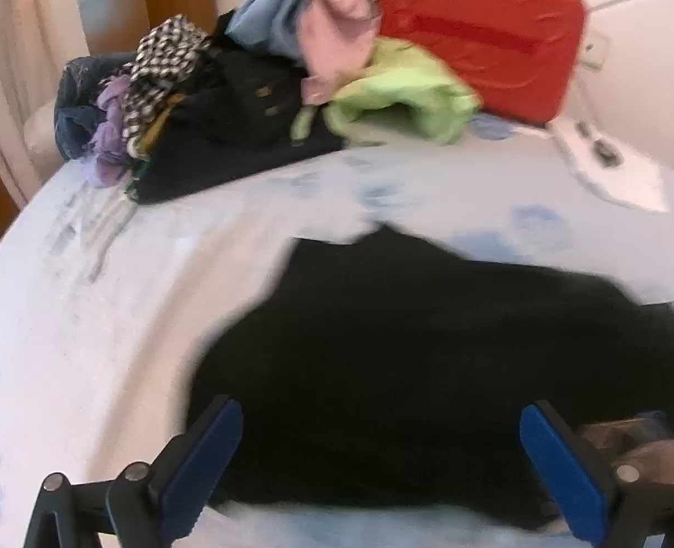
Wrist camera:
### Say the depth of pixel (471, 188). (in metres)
About 0.307 m.

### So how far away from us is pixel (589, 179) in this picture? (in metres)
Close to 0.320 m.

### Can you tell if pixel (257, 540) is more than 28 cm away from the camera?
No

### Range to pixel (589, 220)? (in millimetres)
280 mm, roughly.

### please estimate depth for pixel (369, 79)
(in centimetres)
About 32.1 cm.

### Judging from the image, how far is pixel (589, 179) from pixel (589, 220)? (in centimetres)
I get 8.5 cm.

